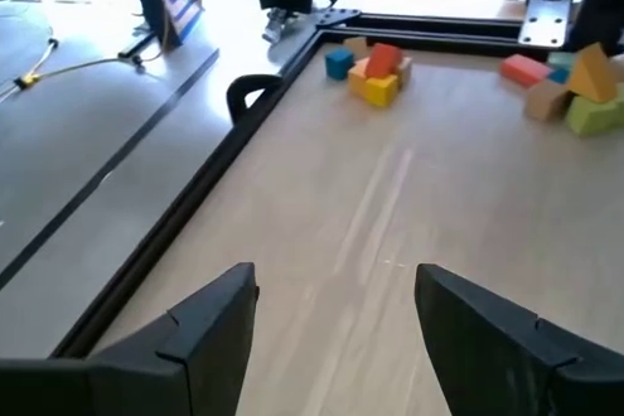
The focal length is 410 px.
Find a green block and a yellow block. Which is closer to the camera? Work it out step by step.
Green block: pixel (590, 116), depth ~ 42.0 cm
Yellow block: pixel (380, 86), depth ~ 50.1 cm
Compare the depths: 42.0 < 50.1
Closer: green block
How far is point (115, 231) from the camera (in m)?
1.73
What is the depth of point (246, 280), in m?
0.09
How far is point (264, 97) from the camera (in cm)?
55.6
